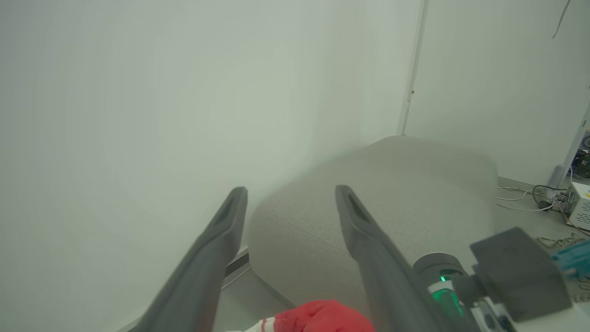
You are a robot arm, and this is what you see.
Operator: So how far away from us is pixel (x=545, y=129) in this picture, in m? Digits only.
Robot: 1.099
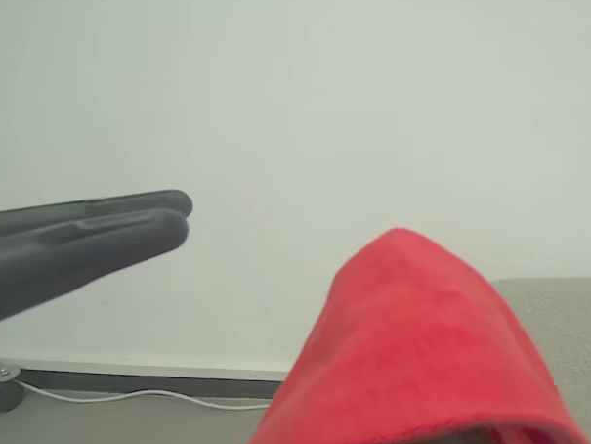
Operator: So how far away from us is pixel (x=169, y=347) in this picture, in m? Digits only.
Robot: 0.943
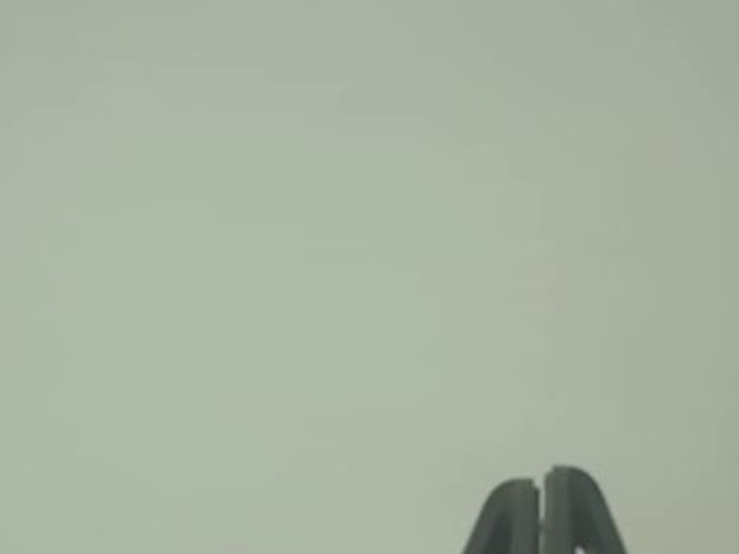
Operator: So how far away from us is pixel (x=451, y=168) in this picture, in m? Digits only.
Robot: 0.716
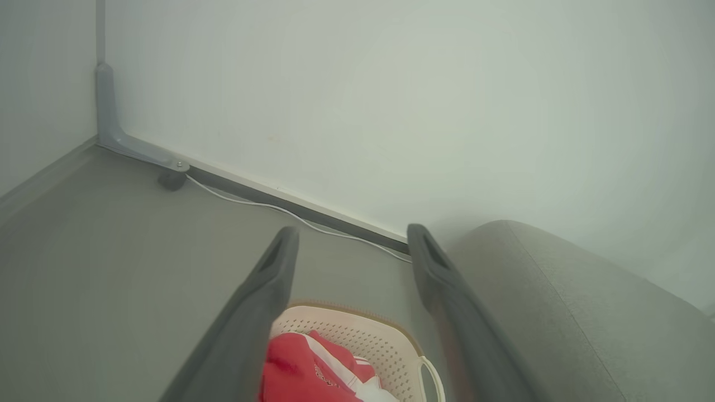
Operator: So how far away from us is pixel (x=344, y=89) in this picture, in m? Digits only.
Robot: 0.632
